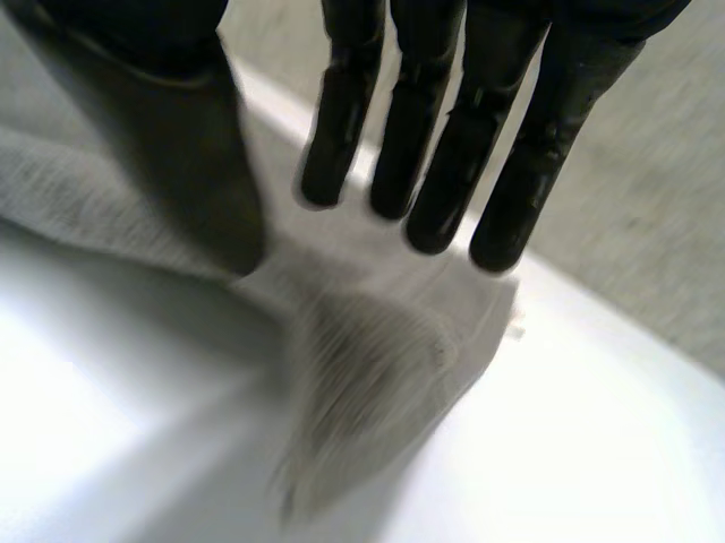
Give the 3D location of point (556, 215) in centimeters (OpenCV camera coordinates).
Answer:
(27.3, -7.2, 61.2)

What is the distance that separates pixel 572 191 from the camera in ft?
1.95

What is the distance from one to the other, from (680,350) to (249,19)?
82.2 centimetres

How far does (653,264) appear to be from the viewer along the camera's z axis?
0.57 m

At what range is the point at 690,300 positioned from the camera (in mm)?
563

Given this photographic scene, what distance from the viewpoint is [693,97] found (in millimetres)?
508

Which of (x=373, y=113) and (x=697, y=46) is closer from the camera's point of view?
(x=697, y=46)

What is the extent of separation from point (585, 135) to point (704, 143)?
0.13 meters

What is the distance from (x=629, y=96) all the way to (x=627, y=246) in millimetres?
187

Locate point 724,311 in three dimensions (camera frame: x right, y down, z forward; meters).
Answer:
(0.454, 0.055, 0.549)

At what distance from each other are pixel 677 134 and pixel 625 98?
73 millimetres

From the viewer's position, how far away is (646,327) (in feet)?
1.95

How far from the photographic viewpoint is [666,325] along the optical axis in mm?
583

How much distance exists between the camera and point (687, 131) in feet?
1.70

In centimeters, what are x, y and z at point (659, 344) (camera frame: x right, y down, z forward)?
(38.7, 9.9, 56.8)

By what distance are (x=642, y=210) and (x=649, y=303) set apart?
0.12 m

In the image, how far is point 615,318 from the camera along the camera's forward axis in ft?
1.89

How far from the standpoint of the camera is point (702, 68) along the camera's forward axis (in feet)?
1.63

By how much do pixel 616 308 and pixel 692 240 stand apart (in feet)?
0.40
